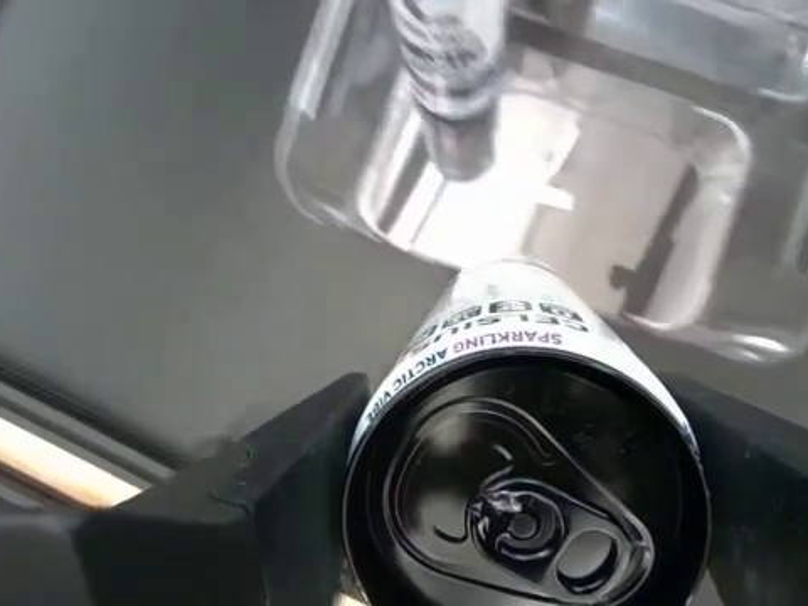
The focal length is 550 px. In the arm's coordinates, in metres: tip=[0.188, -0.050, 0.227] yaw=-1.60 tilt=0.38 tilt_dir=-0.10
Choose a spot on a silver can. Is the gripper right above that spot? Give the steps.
Silver can: at (524, 477)
Where the gripper would land: (516, 403)
Error right in the image ≈ -0.002 m
Error up in the image ≈ -0.008 m
Image right, in the arm's axes = (cos(yaw), sin(yaw)) = (cos(-1.60), sin(-1.60)) = (-0.029, -1.000)
Image up, in the arm's axes = (-sin(yaw), cos(yaw)) = (1.000, -0.029)
Move = error right * image right + error up * image up = -0.002 * (-0.029, -1.000) + (-0.008) * (1.000, -0.029) = (-0.008, 0.002) m
Goal = tip + move = (0.188, -0.050) + (-0.008, 0.002) = (0.180, -0.048) m
Length of the move = sqrt((-0.008)^2 + 0.002^2) = 0.008 m
Lined up (within 0.02 m)? 0.008 < 0.02, so yes
